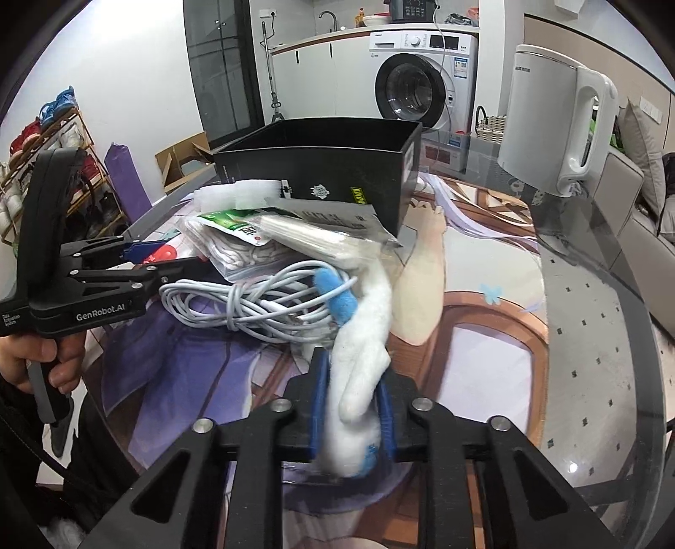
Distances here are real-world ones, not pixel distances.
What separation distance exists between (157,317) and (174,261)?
2.05 inches

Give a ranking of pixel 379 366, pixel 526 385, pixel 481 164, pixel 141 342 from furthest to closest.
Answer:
pixel 481 164 → pixel 141 342 → pixel 526 385 → pixel 379 366

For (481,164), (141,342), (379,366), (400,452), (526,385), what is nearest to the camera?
(400,452)

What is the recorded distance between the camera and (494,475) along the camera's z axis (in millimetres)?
49

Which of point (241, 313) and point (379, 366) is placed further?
point (241, 313)

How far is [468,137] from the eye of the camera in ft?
1.445

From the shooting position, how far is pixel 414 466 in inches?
3.88

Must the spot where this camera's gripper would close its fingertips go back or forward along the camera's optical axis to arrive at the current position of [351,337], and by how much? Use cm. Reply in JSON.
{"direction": "back", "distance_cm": 2.0}

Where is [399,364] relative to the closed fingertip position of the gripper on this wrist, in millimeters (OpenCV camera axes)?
(25, 2, 5)

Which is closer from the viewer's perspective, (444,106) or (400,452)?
(400,452)

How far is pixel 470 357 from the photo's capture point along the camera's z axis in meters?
0.134

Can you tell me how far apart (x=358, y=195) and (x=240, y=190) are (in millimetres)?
91

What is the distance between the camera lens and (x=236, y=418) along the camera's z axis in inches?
4.58

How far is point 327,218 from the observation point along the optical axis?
16.9 cm

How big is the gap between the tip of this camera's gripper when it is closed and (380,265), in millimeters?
55

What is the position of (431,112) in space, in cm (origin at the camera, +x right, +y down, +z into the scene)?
(38.9, -86.1, 97.8)

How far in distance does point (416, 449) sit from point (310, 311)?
8.7cm

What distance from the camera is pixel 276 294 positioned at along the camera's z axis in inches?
5.45

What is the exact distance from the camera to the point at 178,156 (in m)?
1.038

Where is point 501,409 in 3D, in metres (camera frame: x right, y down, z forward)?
(0.081, 0.062, 0.111)

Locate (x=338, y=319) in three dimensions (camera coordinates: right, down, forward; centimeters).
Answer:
(-0.5, 1.3, 12.5)

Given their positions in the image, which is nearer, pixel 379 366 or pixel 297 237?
pixel 379 366

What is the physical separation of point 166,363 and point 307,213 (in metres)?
0.143

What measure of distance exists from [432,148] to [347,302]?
47.6 centimetres

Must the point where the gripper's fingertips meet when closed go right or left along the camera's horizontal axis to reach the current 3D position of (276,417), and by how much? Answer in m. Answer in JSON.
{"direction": "left", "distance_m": 0.023}

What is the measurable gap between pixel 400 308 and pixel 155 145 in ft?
5.231

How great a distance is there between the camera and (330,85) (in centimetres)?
141.5
